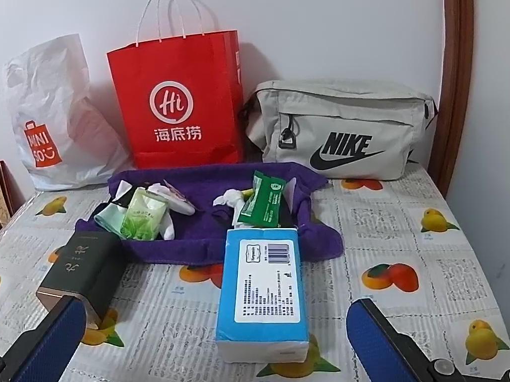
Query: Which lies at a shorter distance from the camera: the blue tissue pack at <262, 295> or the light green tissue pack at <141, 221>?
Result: the blue tissue pack
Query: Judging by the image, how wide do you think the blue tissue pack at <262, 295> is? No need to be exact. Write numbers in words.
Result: nine centimetres
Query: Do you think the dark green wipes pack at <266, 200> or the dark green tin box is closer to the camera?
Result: the dark green tin box
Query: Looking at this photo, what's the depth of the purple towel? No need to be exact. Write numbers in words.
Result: forty-two centimetres
